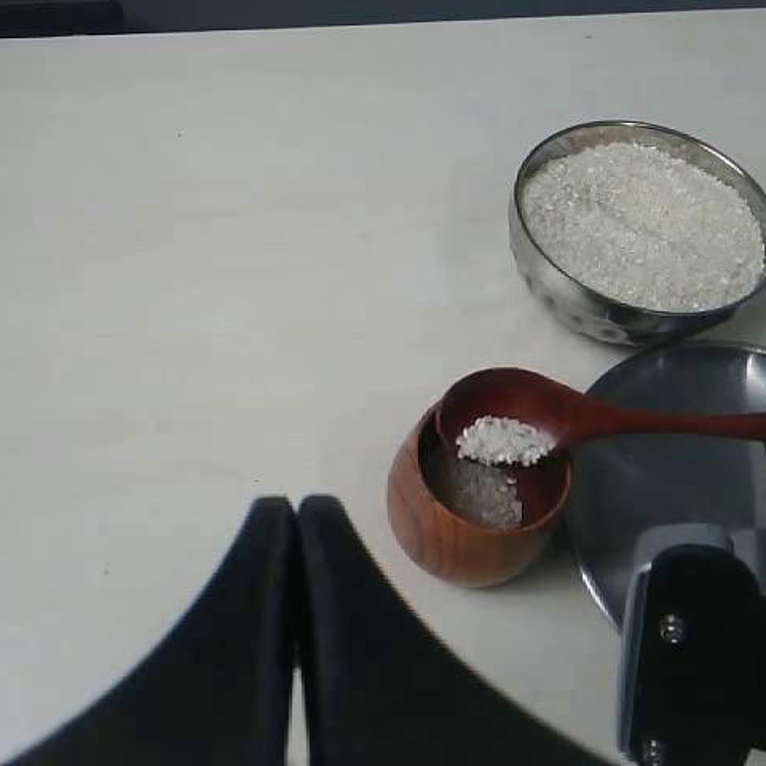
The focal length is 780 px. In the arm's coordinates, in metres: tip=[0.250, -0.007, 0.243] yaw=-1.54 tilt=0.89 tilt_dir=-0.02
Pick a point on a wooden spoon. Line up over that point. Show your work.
Wooden spoon: pixel (608, 422)
Where the gripper would land: (250, 722)
Offset right in the image ≈ 0.141 m
Offset up in the image ≈ 0.104 m
Image right, in the arm's axes = (cos(yaw), sin(yaw)) = (cos(-1.54), sin(-1.54)) = (0.031, -1.000)
Image up, in the arm's axes = (-sin(yaw), cos(yaw)) = (1.000, 0.031)
Move = offset right × image right + offset up × image up = 0.141 × (0.031, -1.000) + 0.104 × (1.000, 0.031) = (0.108, -0.138) m
Goal = tip + move = (0.250, -0.007) + (0.108, -0.138) = (0.358, -0.145) m
Distance to move = √(0.108² + (-0.138)²) = 0.175 m
Lined up before moving (within 0.02 m)? 0.175 ≥ 0.02, so no
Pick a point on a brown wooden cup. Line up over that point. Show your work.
Brown wooden cup: pixel (465, 544)
Where the gripper would land: (250, 722)
Offset right in the image ≈ 0.085 m
Offset up in the image ≈ 0.059 m
Image right, in the arm's axes = (cos(yaw), sin(yaw)) = (cos(-1.54), sin(-1.54)) = (0.031, -1.000)
Image up, in the arm's axes = (-sin(yaw), cos(yaw)) = (1.000, 0.031)
Move = offset right × image right + offset up × image up = 0.085 × (0.031, -1.000) + 0.059 × (1.000, 0.031) = (0.062, -0.083) m
Goal = tip + move = (0.250, -0.007) + (0.062, -0.083) = (0.312, -0.090) m
Distance to move = √(0.062² + (-0.083)²) = 0.104 m
Lined up before moving (within 0.02 m)? 0.104 ≥ 0.02, so no
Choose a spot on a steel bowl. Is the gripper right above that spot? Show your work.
Steel bowl: pixel (576, 308)
Where the gripper would land: (250, 722)
Offset right in the image ≈ 0.163 m
Offset up in the image ≈ 0.191 m
Image right, in the arm's axes = (cos(yaw), sin(yaw)) = (cos(-1.54), sin(-1.54)) = (0.031, -1.000)
Image up, in the arm's axes = (-sin(yaw), cos(yaw)) = (1.000, 0.031)
Move = offset right × image right + offset up × image up = 0.163 × (0.031, -1.000) + 0.191 × (1.000, 0.031) = (0.196, -0.157) m
Goal = tip + move = (0.250, -0.007) + (0.196, -0.157) = (0.446, -0.164) m
Distance to move = √(0.196² + (-0.157)²) = 0.251 m
Lined up (within 0.02 m)? 0.251 ≥ 0.02, so no
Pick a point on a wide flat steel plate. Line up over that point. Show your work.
Wide flat steel plate: pixel (688, 497)
Where the gripper would land: (250, 722)
Offset right in the image ≈ 0.217 m
Offset up in the image ≈ 0.103 m
Image right, in the arm's axes = (cos(yaw), sin(yaw)) = (cos(-1.54), sin(-1.54)) = (0.031, -1.000)
Image up, in the arm's axes = (-sin(yaw), cos(yaw)) = (1.000, 0.031)
Move = offset right × image right + offset up × image up = 0.217 × (0.031, -1.000) + 0.103 × (1.000, 0.031) = (0.110, -0.214) m
Goal = tip + move = (0.250, -0.007) + (0.110, -0.214) = (0.360, -0.221) m
Distance to move = √(0.110² + (-0.214)²) = 0.241 m
Lined up before moving (within 0.02 m)? 0.241 ≥ 0.02, so no
